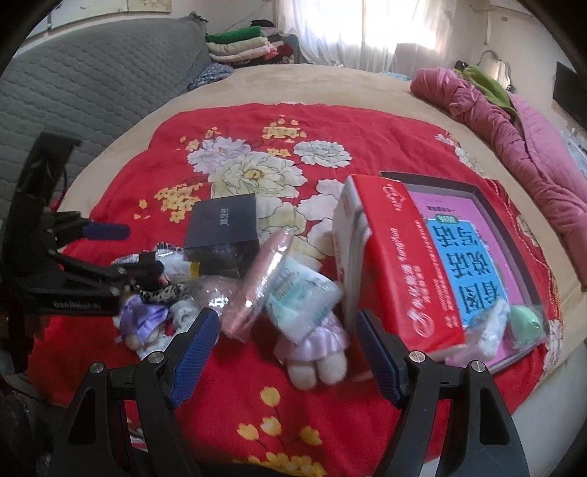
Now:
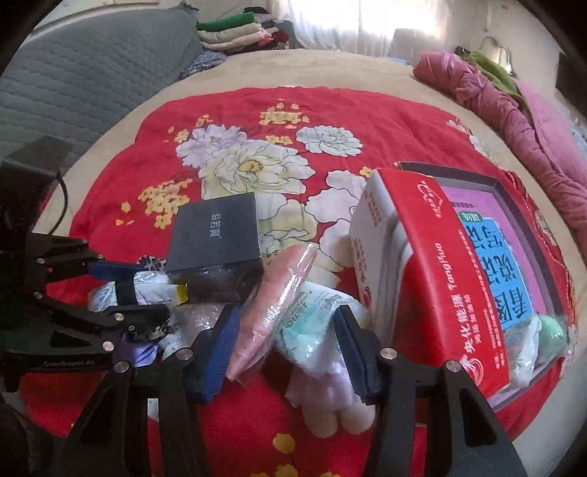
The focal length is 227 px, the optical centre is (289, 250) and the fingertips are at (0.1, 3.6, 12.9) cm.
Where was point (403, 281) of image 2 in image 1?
[364, 260]
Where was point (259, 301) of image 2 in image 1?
[251, 276]
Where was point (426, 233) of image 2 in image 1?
[384, 223]
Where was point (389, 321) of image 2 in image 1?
[355, 292]
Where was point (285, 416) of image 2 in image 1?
[272, 371]
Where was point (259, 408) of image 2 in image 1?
[250, 364]
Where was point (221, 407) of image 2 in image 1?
[216, 362]
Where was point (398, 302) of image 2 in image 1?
[361, 276]
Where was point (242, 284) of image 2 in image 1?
[242, 263]
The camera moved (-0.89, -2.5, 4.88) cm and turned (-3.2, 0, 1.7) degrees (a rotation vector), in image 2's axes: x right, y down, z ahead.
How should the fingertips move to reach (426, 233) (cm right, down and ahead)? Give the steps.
Same point in image 1: (384, 223)
Lens distortion: too large to triangulate
Estimated depth ≈ 12.5 cm
Right of the camera ≈ 8.7 cm
Down from the camera ≈ -1.1 cm
From the fingertips = (right, down, depth) - fingertips = (8.7, -1.1, 12.5) - (0.1, 3.6, 12.9) = (8.6, -4.7, -0.4) cm
Would the fingertips close on that exact spot? no
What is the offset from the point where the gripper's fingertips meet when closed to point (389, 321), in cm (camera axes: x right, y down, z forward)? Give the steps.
Same point in image 1: (355, 292)
Lens distortion: too large to triangulate
Estimated depth ≈ 12.9 cm
Right of the camera ≈ 6.3 cm
Down from the camera ≈ 4.5 cm
From the fingertips = (right, down, depth) - fingertips = (6.3, 4.5, 12.9) - (0.1, 3.6, 12.9) = (6.2, 0.9, 0.0) cm
Would the fingertips close on that exact spot? no
